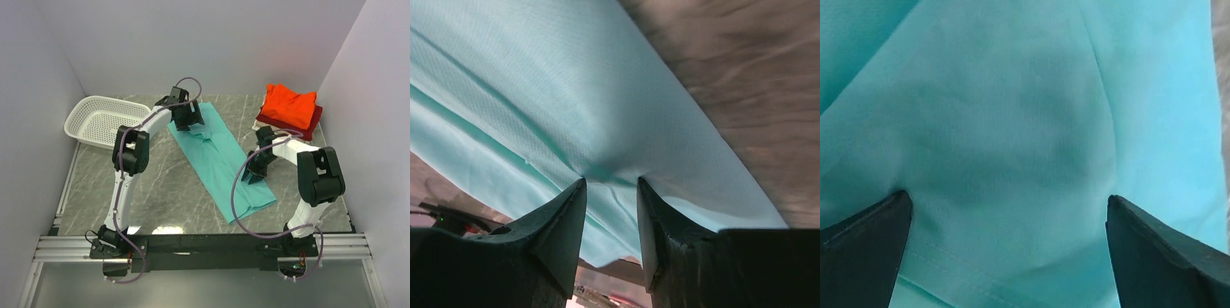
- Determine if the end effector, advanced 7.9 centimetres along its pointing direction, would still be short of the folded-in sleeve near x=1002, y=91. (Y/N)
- N
